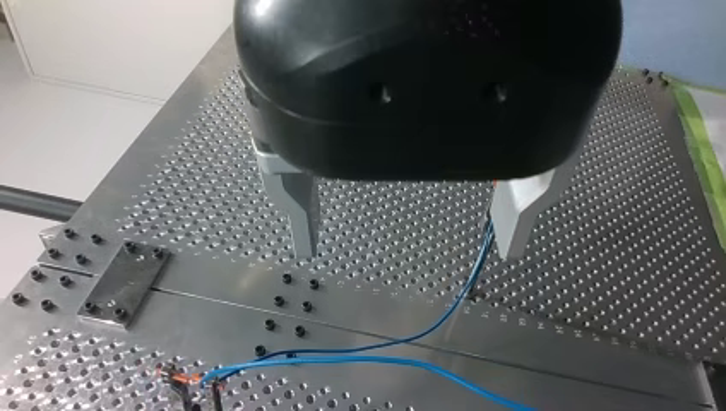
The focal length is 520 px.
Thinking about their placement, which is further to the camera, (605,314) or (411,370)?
(605,314)

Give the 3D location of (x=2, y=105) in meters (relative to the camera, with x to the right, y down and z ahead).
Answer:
(-1.265, -0.402, 1.794)

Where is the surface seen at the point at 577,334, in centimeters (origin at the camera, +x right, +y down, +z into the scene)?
(22.3, 12.1, 55.8)

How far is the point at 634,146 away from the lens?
825 millimetres

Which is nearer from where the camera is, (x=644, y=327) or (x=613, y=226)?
(x=644, y=327)

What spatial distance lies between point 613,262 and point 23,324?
0.643 m

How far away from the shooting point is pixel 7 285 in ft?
4.354

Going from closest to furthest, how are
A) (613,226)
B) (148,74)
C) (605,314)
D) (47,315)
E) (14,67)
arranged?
(47,315)
(605,314)
(613,226)
(148,74)
(14,67)

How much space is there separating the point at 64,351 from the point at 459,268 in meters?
0.409

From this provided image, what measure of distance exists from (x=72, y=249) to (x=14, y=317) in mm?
91

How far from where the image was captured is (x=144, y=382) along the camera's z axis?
0.464 m

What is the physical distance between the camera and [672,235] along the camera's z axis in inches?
27.03

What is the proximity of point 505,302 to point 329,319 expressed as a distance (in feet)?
0.646

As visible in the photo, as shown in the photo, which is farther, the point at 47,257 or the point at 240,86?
the point at 240,86

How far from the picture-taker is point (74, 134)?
1737 mm

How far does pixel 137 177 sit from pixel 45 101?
1.511 meters

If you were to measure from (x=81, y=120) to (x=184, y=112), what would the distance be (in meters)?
1.275

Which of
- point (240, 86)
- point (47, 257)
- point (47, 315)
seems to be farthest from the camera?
point (240, 86)

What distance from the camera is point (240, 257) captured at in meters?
0.576

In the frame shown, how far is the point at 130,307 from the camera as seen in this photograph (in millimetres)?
512

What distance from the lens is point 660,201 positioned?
2.410ft

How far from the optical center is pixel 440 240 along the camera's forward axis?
631 mm

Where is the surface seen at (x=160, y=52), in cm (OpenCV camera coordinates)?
(-69.1, -56.1, 172.9)
